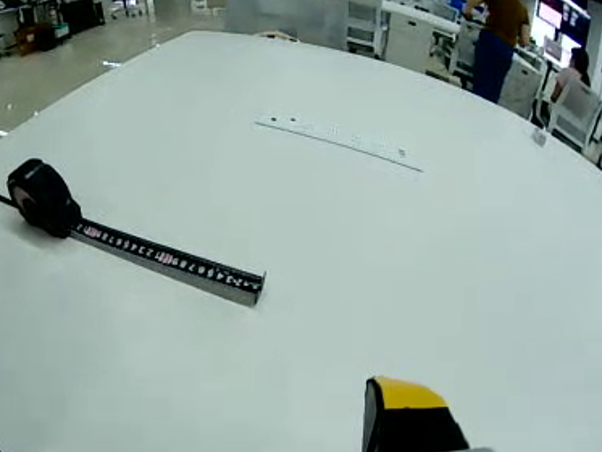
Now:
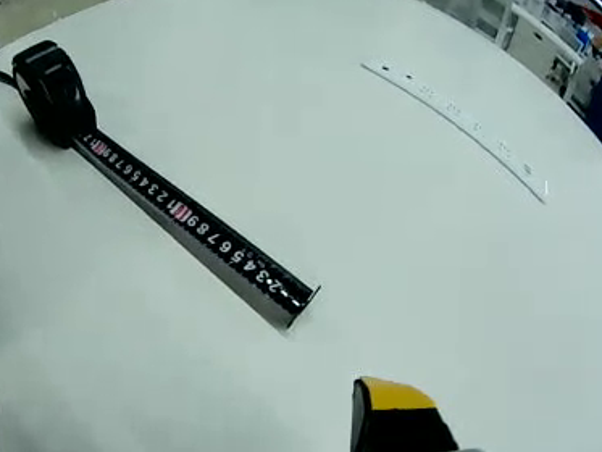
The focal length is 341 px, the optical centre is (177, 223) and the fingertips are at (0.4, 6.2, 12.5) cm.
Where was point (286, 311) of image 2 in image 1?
[252, 293]
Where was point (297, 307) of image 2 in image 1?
[257, 289]
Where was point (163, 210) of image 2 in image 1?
[153, 260]
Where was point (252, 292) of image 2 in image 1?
[225, 290]
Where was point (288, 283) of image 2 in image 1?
[245, 277]
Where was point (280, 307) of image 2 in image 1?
[247, 293]
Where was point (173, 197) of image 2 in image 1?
[157, 250]
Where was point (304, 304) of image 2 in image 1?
[260, 286]
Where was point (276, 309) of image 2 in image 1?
[245, 294]
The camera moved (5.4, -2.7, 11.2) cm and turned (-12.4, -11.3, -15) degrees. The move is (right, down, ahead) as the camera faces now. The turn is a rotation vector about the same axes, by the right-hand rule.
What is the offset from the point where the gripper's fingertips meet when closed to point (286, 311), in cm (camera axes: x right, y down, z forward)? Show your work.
In image 1: (252, 293)
Lens distortion: small
With the camera's turn undone = (252, 293) rotated by (12.4, 11.3, 15) degrees = (311, 247)
Parallax in y = 247 − 311 = -64 px
Pixels from centre = 247 − 223 = 24 px
Depth = (focal length × move down − pixels from centre × move ahead) / parallax = (341 × (-2.7) − 24 × 11.2) / (-64) = (-920.7 − 268.8) / (-64) = -1189.5 / (-64) = 18.6 cm
Right of the camera ≈ 6.3 cm
Down from the camera ≈ 5.1 cm
Offset = (right, down, depth) − fingertips = (6.3, 5.1, 18.6) − (0.4, 6.2, 12.5) = (5.9, -1.1, 6.1) cm
Is that point where the fingertips would close? no
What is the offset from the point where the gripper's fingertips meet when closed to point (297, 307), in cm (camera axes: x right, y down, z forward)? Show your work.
In image 1: (257, 289)
Lens distortion: small
With the camera's turn undone = (257, 289) rotated by (12.4, 11.3, 15) degrees = (317, 245)
Parallax in y = 245 − 307 = -62 px
Pixels from centre = 245 − 223 = 22 px
Depth = (focal length × move down − pixels from centre × move ahead) / parallax = (341 × (-2.7) − 22 × 11.2) / (-62) = (-920.7 − 246.4) / (-62) = -1167.1 / (-62) = 18.8 cm
Right of the camera ≈ 7.1 cm
Down from the camera ≈ 5.0 cm
Offset = (right, down, depth) − fingertips = (7.1, 5.0, 18.8) − (0.4, 6.2, 12.5) = (6.7, -1.2, 6.3) cm
Is that point where the fingertips would close? no
